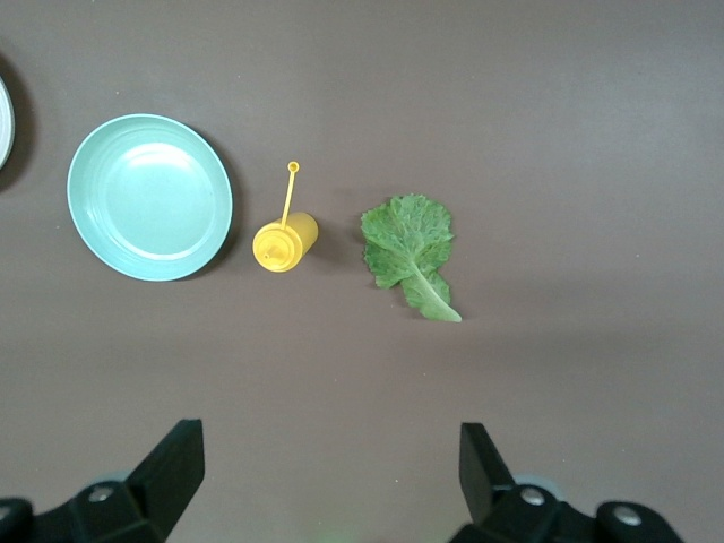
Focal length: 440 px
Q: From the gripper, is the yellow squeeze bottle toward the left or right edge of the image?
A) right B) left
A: B
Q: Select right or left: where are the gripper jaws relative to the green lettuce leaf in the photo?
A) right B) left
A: B
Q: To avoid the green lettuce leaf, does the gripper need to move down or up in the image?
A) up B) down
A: B
